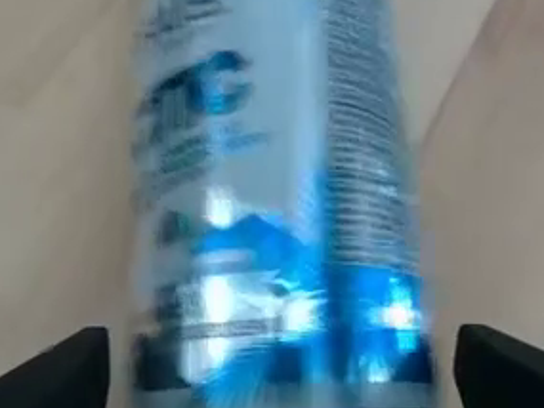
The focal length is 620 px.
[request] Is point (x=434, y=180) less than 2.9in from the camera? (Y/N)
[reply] N
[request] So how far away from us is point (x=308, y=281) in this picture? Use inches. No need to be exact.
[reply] 3in
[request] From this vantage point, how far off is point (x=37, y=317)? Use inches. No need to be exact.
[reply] 5in
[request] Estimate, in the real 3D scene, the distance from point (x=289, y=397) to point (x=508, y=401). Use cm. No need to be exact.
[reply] 3cm
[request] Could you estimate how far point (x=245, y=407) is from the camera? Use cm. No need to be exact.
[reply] 8cm
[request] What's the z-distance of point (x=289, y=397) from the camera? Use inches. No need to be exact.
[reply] 3in
